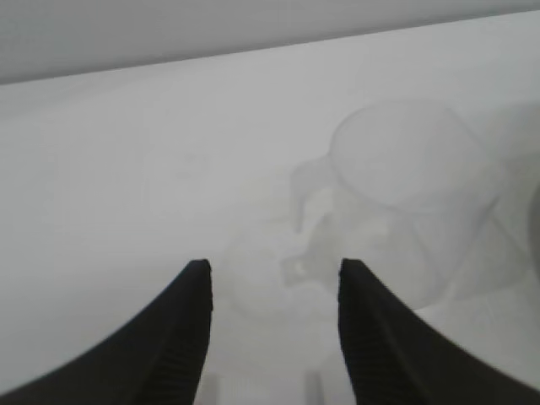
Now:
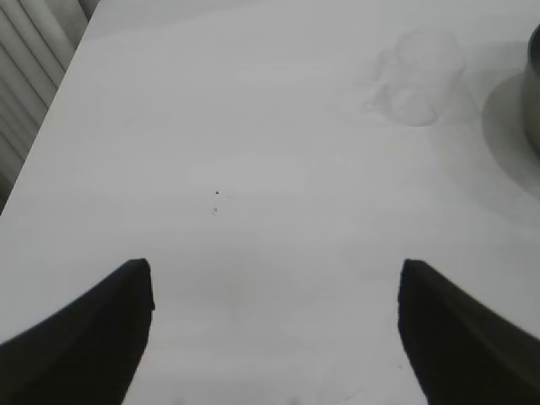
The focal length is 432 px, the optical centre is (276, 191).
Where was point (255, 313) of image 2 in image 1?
out of view
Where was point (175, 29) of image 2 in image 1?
out of view
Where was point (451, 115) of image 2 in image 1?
[472, 265]
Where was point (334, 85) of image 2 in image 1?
[226, 229]
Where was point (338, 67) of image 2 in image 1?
[233, 188]
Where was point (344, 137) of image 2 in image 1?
[251, 364]
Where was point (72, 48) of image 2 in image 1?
out of view
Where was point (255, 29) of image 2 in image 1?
[84, 139]
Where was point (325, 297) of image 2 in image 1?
out of view
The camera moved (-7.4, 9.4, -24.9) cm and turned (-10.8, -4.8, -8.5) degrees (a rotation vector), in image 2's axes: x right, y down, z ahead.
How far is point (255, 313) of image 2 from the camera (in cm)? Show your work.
In image 1: out of view, so can't triangulate
Estimated depth ≈ 34.6 cm
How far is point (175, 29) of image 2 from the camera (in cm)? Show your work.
In image 1: out of view, so can't triangulate
Estimated depth ≈ 56.2 cm
